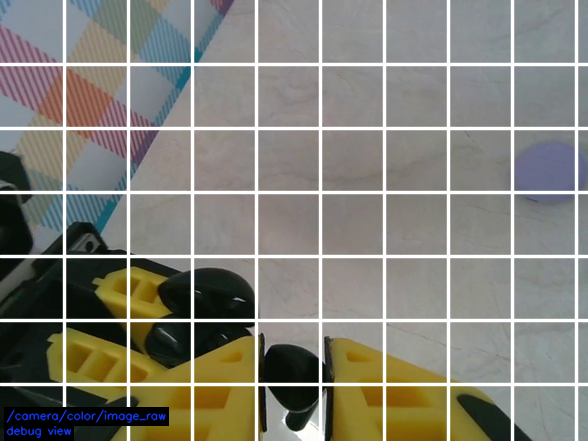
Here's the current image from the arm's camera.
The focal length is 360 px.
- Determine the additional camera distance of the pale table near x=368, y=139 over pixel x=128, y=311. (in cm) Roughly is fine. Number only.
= 24
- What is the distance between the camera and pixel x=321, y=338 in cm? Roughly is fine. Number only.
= 35
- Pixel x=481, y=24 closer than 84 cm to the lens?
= yes
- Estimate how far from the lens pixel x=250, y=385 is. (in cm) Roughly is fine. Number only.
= 7
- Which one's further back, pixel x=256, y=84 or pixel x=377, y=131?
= pixel x=256, y=84
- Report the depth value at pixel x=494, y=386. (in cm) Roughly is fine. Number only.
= 26
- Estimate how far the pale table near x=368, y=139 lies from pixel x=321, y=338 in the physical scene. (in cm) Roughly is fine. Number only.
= 22
